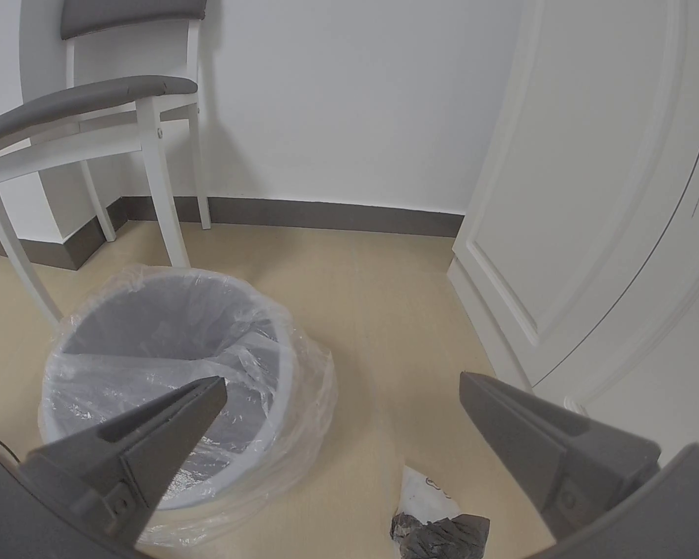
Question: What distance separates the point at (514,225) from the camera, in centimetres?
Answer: 42.4 centimetres

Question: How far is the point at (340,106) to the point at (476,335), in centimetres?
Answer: 66.1 centimetres

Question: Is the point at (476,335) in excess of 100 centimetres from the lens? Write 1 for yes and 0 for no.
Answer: 0

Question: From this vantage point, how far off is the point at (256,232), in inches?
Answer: 29.4 inches

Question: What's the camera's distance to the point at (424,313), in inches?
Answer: 23.3 inches

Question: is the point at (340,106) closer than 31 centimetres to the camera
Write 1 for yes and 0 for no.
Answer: 0

